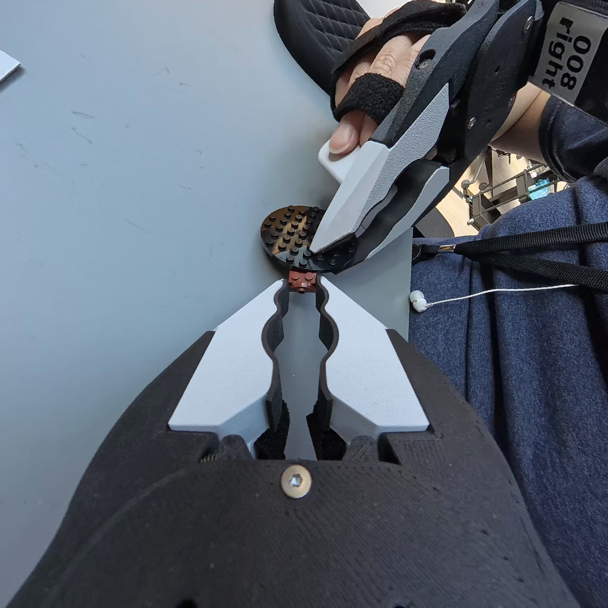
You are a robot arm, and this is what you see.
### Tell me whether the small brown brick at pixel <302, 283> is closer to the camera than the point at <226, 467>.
no

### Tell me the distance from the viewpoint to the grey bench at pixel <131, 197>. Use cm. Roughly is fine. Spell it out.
thirteen centimetres

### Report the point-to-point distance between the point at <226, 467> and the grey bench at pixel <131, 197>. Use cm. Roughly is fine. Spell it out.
fourteen centimetres

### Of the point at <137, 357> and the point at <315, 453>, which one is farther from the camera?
the point at <315, 453>

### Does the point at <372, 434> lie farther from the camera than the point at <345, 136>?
no

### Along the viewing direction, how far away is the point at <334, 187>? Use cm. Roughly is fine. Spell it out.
twenty-two centimetres

